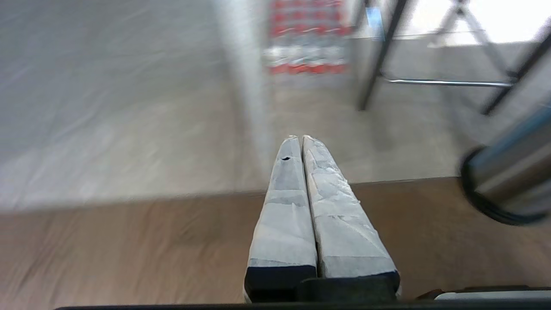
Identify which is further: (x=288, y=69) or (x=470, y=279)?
(x=288, y=69)

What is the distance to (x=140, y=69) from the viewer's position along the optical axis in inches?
40.52

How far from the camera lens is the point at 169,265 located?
0.677 m

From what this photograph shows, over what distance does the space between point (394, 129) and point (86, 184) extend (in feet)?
3.007

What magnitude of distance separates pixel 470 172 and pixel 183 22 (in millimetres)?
1166

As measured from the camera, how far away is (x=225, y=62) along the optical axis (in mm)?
1034

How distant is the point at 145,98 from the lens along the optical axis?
95.5 centimetres

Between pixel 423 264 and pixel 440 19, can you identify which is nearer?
pixel 423 264

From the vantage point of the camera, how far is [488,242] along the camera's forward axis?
2.235 ft

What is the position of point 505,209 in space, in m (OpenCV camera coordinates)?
(0.566, 0.123, 0.686)

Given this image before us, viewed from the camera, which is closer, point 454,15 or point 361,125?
point 361,125

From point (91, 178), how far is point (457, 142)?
1074mm

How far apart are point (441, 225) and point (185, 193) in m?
0.671

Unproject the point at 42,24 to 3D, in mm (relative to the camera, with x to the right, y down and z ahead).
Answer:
(-990, -578, 1195)

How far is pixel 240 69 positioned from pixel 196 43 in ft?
0.772

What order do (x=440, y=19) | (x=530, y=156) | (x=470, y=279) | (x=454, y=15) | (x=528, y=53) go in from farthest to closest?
(x=440, y=19) > (x=454, y=15) > (x=528, y=53) > (x=470, y=279) > (x=530, y=156)

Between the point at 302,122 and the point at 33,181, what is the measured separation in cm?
80.3

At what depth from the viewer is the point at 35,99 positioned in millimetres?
968

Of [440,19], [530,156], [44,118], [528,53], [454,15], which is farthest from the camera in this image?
[440,19]

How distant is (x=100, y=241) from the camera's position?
0.712 metres

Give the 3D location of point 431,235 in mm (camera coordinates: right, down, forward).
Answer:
(387, 188, 695)

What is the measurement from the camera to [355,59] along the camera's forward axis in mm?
1025

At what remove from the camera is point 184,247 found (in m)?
0.697
